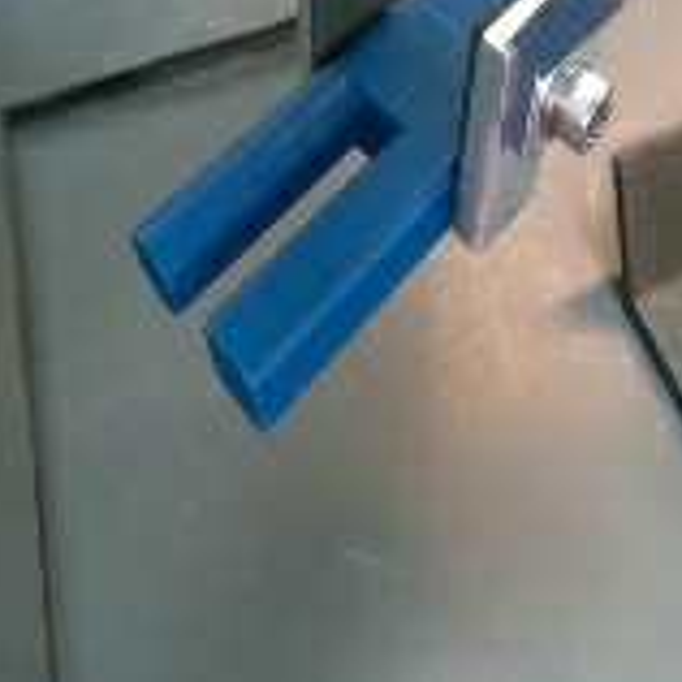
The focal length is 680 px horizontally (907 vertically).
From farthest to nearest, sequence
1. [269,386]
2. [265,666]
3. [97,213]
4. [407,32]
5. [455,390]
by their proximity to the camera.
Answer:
[97,213] > [455,390] > [265,666] > [407,32] > [269,386]

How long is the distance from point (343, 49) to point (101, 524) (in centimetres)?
13.3

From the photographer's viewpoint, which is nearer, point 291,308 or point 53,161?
point 291,308

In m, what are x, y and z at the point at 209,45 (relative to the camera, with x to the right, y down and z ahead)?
(-0.056, -0.095, 0.285)

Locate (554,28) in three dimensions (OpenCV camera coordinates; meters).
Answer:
(0.038, -0.041, 0.114)

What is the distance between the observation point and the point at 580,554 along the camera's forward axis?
21.2 cm

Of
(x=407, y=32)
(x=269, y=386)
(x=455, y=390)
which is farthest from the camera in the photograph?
(x=455, y=390)

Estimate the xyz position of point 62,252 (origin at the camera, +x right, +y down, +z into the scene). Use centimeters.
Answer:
(-10.4, -2.5, 25.5)

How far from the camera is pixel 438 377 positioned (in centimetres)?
23.5

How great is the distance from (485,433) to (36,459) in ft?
0.480

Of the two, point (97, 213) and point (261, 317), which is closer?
point (261, 317)

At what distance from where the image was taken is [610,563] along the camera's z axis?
0.210 meters

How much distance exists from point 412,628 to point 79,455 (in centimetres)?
11.3

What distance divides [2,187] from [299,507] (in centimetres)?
14.5

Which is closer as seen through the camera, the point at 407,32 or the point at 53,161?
the point at 407,32

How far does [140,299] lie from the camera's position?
0.810 feet

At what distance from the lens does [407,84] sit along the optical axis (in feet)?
0.495

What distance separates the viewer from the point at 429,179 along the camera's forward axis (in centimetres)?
13.9

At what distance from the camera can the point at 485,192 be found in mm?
132

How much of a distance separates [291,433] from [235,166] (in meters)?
0.098

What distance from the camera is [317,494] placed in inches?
8.63

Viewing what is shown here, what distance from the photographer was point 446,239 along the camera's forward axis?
0.258 meters

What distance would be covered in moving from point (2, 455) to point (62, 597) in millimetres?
37
